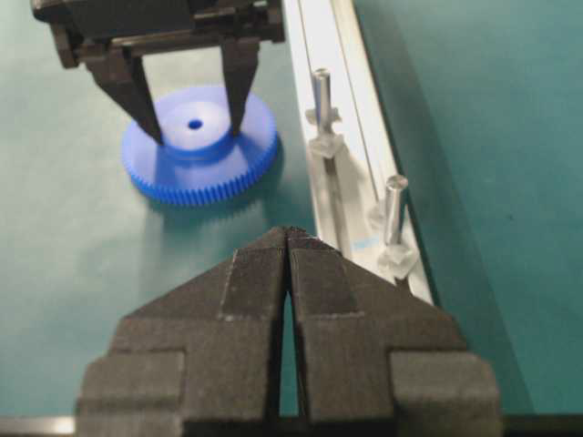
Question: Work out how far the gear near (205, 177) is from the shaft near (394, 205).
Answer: My estimate is 15.2cm.

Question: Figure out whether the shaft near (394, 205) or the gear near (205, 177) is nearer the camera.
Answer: The shaft is nearer the lens.

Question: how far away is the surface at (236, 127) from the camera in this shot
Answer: It's about 42.7cm away.

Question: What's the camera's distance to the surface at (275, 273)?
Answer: Maybe 12.0cm.

